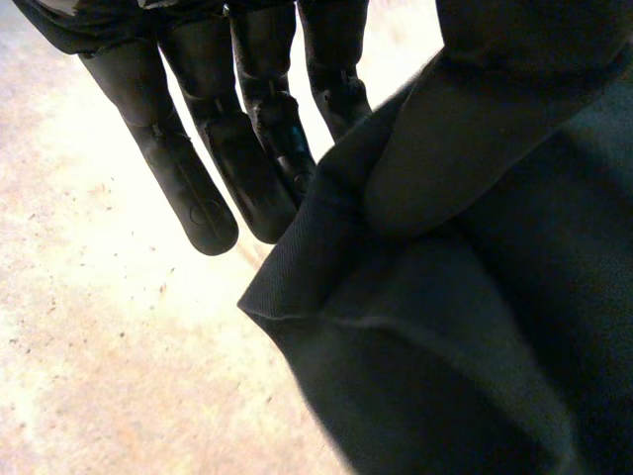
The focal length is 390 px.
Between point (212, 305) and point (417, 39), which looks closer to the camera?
point (212, 305)

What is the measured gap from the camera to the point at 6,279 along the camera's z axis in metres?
0.721

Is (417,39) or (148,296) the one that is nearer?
(148,296)

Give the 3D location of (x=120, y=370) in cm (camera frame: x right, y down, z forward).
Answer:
(-34.4, 22.6, 67.2)

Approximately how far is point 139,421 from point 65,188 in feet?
1.632

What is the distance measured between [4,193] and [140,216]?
287 mm

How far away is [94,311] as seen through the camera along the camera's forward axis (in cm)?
70.9

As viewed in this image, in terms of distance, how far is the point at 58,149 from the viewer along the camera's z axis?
33.09 inches

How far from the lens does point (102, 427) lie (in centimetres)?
63.5

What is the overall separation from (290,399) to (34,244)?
578mm

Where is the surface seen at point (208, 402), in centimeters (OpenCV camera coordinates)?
(-18.7, 27.6, 66.1)

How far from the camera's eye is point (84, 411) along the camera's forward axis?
0.643m

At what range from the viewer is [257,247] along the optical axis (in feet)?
2.558

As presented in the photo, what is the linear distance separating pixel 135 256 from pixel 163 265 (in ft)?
0.197

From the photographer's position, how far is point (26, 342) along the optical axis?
0.679 metres

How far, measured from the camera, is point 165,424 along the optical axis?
25.33 inches
